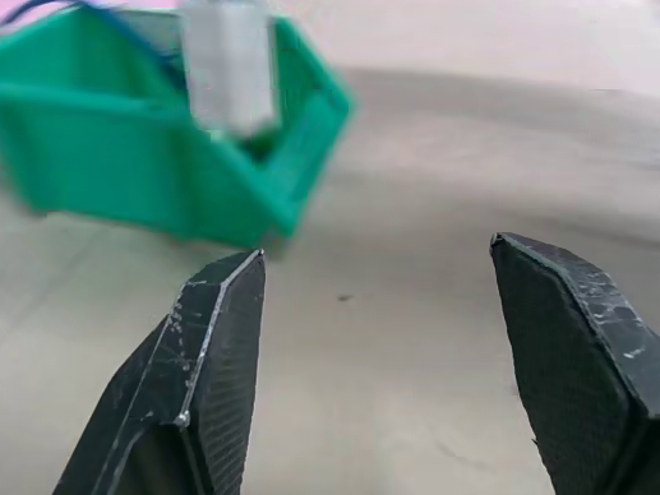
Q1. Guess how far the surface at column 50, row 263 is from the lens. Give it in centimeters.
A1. Roughly 24.6 centimeters from the viewpoint.

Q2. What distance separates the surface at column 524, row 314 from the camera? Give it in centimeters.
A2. 8.7 centimeters from the camera.

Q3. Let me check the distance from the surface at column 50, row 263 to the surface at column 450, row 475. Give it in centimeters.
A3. roughly 20.6 centimeters

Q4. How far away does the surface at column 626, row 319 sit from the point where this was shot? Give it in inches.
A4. I'd estimate 2.6 inches.

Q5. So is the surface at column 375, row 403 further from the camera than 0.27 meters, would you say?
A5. No

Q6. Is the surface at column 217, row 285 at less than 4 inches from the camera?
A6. Yes

